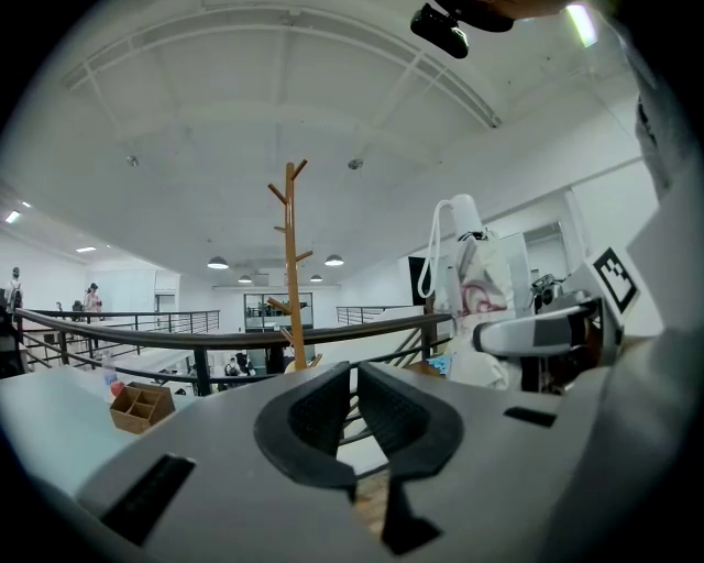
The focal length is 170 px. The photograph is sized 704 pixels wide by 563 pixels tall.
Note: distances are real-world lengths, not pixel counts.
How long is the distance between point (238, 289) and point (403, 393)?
277.25 inches

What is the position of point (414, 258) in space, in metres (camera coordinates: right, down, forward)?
(1.789, -0.643, 4.537)

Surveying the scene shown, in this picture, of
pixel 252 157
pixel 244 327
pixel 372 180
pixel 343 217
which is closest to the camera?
pixel 252 157

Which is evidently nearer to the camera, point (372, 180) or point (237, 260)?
point (372, 180)

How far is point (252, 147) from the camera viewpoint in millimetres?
1864

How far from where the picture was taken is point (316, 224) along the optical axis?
400.3cm

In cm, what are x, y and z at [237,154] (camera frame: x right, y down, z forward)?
(-173.9, -194.3, 187.0)

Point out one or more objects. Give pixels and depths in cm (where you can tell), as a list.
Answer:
- rack (292, 264): 52.2 cm
- umbrella (470, 289)
- loop strap (435, 254)

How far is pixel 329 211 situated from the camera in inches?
142.60

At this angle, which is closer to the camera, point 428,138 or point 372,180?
point 428,138

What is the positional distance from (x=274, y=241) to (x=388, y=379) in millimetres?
5048

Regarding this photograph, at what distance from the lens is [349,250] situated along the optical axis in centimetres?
527.1

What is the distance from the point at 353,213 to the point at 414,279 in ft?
7.858

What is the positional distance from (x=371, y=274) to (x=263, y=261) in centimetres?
370.8

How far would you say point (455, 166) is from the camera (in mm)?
2303

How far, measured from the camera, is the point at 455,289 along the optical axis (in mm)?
142

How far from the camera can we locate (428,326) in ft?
3.849

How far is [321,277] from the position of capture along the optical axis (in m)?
6.052
